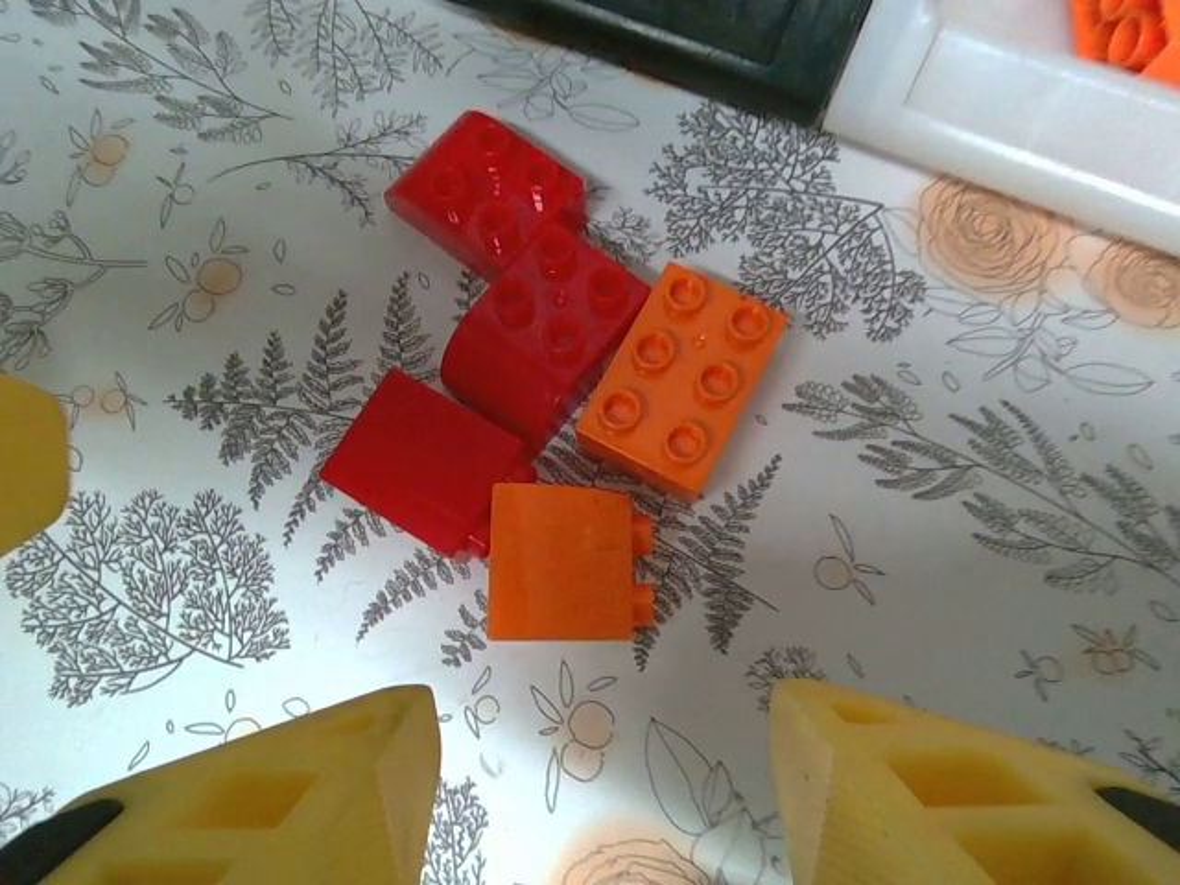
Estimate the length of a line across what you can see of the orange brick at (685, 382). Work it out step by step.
True size ~ 3.1 cm
Edge pixels: (620, 348), (740, 411)
Apparent size = sqrt((740 - 620)**2 + (411 - 348)**2) = 136 px
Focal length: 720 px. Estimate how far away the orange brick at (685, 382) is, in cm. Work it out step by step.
Distance = focal length * true size / apparent size = 720 * 3.1 / 136 = 16.4 cm
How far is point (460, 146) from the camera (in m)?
0.183
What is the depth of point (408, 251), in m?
0.198
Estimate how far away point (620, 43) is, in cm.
17.8
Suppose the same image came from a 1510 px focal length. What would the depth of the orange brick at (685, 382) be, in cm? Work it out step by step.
Distance = focal length * true size / apparent size = 1510 * 3.1 / 136 = 34.4 cm
